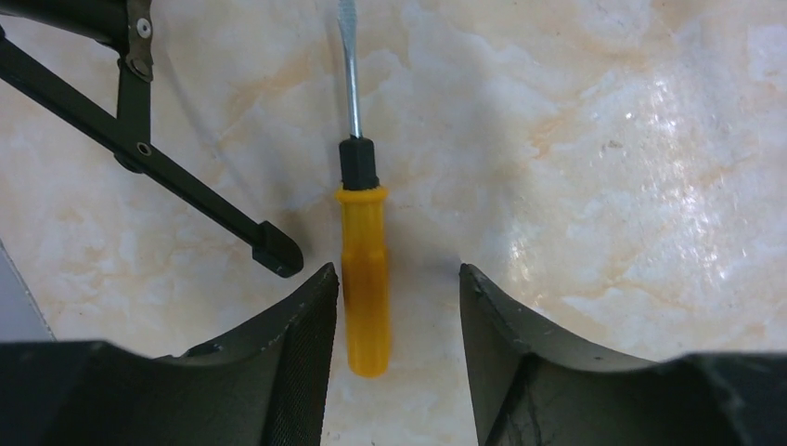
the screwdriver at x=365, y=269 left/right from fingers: left: 12 mm
